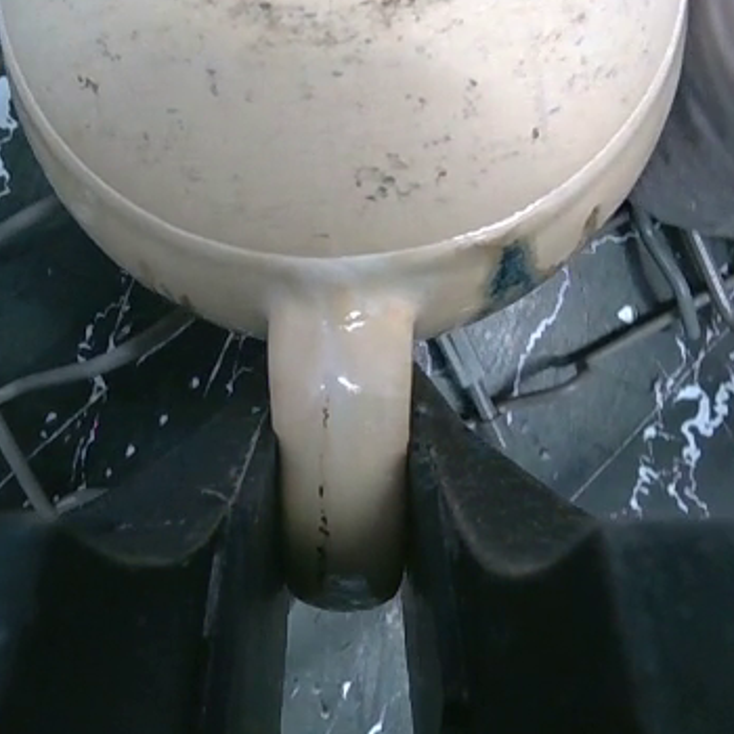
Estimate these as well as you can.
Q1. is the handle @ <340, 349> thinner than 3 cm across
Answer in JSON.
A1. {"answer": true}

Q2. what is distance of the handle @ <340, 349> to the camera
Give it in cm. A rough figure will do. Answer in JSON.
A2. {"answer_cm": 10}

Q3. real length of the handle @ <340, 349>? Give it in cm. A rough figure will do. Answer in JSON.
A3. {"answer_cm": 4}

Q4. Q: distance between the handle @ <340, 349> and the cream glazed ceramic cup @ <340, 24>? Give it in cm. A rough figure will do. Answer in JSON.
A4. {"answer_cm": 4}

